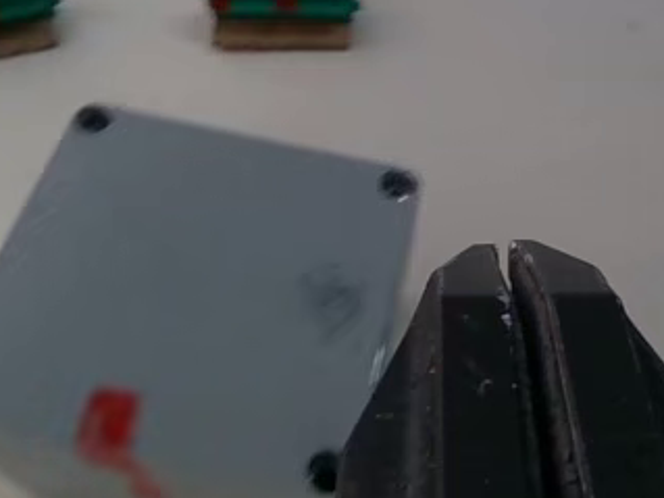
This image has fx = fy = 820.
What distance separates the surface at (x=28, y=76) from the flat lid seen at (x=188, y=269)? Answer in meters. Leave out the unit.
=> 0.130
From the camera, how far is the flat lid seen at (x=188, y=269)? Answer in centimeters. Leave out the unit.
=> 16.7
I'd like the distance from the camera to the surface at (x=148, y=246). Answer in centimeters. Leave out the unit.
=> 17.0
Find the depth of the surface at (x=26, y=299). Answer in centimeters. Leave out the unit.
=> 16.4
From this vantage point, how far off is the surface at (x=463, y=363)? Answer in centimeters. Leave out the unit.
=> 6.9
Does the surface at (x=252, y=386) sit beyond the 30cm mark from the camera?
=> no
